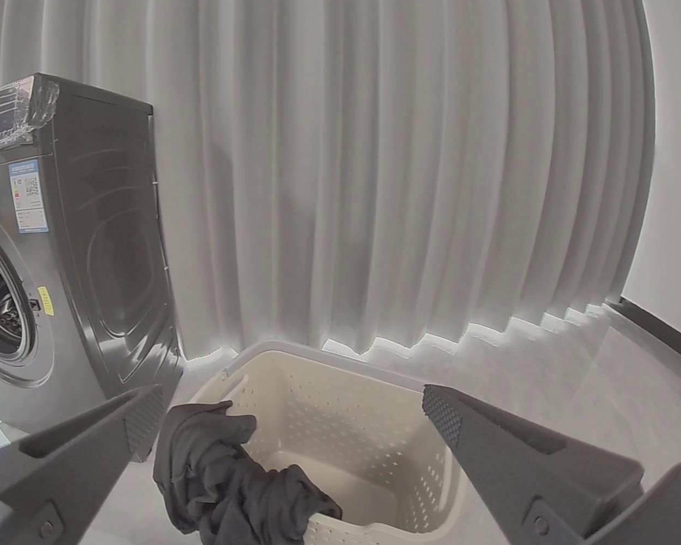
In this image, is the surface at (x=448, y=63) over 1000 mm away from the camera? no
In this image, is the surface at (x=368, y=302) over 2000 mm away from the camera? no
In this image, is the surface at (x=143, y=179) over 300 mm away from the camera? yes
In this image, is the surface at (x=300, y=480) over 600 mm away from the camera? no
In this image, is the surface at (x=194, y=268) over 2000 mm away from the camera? no
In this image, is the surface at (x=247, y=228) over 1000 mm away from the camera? no
